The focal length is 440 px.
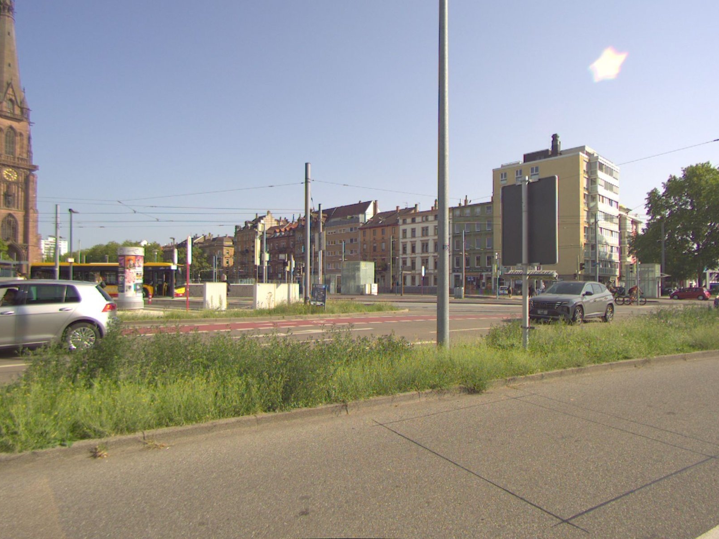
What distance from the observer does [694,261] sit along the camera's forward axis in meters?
72.3

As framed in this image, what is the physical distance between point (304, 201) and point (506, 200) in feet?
47.2

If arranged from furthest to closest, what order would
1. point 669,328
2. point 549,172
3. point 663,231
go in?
point 663,231
point 669,328
point 549,172

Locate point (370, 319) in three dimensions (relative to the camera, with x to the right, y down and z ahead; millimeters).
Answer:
(393, 1717, 15902)

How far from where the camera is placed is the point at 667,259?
236 ft

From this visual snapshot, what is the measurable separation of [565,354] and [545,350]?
421mm

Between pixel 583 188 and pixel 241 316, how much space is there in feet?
248

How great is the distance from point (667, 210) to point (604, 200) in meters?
10.4

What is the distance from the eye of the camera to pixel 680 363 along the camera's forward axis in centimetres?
787

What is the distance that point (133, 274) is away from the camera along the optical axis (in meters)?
20.0

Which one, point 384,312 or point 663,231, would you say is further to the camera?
point 663,231

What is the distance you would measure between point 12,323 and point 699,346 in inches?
529

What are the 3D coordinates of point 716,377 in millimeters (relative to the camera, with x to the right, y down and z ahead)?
(5355, 1570, 6744)

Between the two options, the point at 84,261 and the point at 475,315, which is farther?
the point at 84,261

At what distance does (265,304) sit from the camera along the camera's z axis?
18.3 metres

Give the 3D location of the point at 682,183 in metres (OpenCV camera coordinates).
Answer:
(50.80, -12.93, 70.83)

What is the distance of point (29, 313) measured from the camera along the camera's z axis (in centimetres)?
836

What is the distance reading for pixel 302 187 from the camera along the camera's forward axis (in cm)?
2210

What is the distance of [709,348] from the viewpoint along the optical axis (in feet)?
30.0

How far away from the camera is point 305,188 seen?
2214cm

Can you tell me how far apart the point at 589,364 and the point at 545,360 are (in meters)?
0.81

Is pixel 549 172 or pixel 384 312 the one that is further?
pixel 384 312

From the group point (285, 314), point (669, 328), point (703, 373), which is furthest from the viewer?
point (285, 314)
